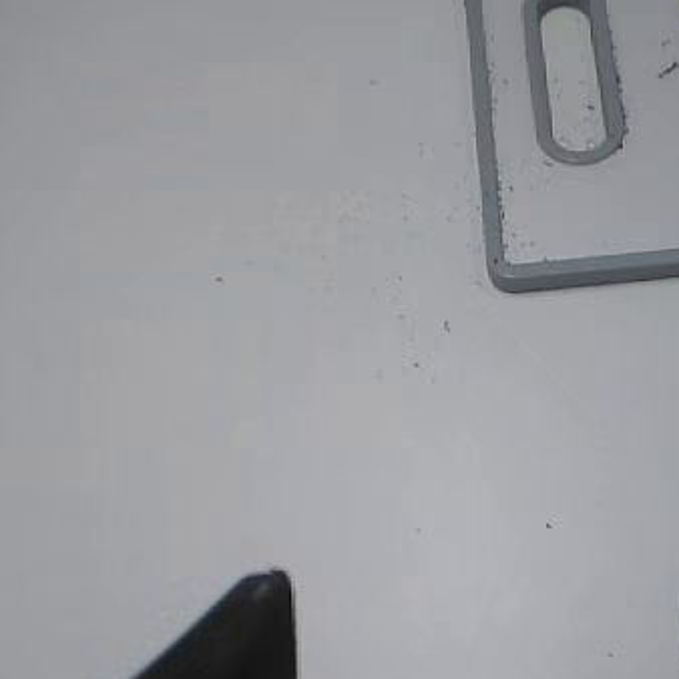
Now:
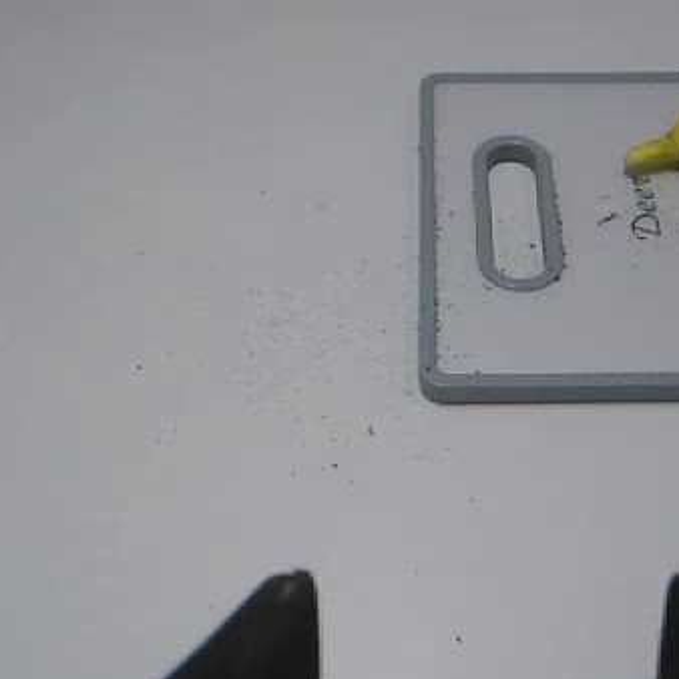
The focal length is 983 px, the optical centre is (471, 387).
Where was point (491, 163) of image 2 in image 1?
[542, 12]
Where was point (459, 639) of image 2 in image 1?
[547, 529]
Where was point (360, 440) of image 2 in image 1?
[437, 339]
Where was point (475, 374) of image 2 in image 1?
[542, 260]
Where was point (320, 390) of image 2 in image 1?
[393, 289]
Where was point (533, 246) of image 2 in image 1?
[592, 107]
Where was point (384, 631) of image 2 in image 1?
[478, 525]
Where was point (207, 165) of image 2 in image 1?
[252, 47]
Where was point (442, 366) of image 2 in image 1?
[510, 256]
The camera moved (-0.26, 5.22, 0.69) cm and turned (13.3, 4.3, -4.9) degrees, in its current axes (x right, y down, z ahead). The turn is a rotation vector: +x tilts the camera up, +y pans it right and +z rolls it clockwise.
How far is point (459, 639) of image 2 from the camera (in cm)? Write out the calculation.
Same point in image 1: (547, 529)
Lens distortion: small
Without the rotation = (547, 529) rotated by (-13.3, -4.3, 4.9) degrees = (452, 777)
Parallax in y = 777 - 639 = 138 px
Pixels from centre = 777 - 387 = 390 px
Depth = (focal length * move down - pixels from centre * move ahead) / parallax = (983 * 5.22 - 390 * 0.69) / 138 = (5131.26 - 269.1) / 138 = 4862.16 / 138 = 35.2 cm
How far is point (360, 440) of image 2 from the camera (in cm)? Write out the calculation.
Same point in image 1: (437, 339)
Lens distortion: small
Without the rotation = (437, 339) rotated by (-13.3, -4.3, 4.9) degrees = (356, 563)
Parallax in y = 563 - 440 = 123 px
Pixels from centre = 563 - 387 = 176 px
Depth = (focal length * move down - pixels from centre * move ahead) / parallax = (983 * 5.22 - 176 * 0.69) / 123 = (5131.26 - 121.44) / 123 = 5009.82 / 123 = 40.7 cm
